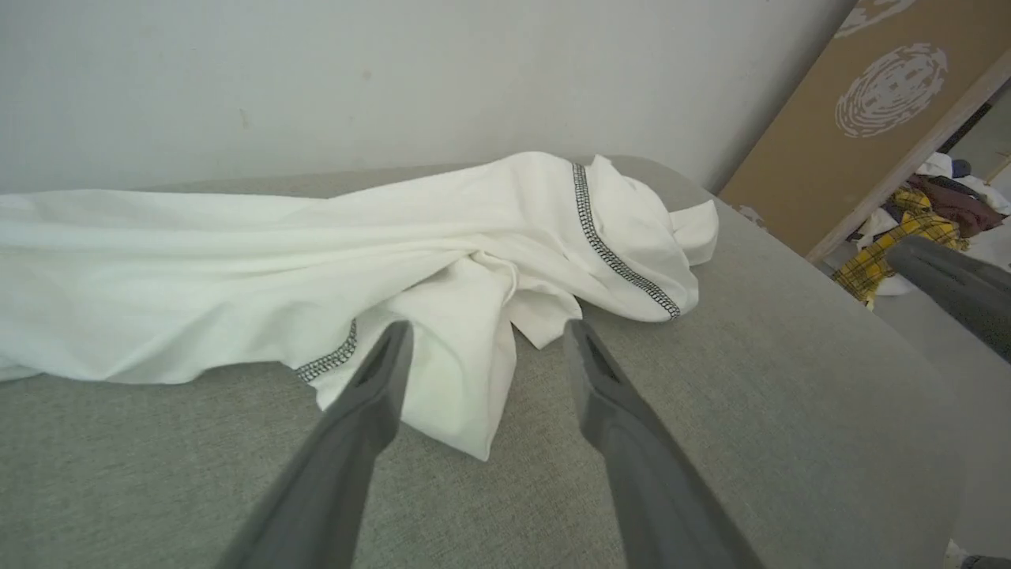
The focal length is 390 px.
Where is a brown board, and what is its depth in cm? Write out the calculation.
Pixel: (861, 118)
Edges: (820, 56), (915, 146)
Size in the image = √((915 − 820)² + (146 − 56)²) = 131 px
True size ≈ 21.7 cm
Depth = focal length × true size / size in the image = 390 × 21.7 / 131 = 64.6 cm
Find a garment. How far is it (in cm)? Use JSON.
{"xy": [316, 260], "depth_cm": 18.4}
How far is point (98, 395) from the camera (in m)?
0.145
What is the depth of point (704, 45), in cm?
57.2
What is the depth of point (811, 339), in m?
0.328
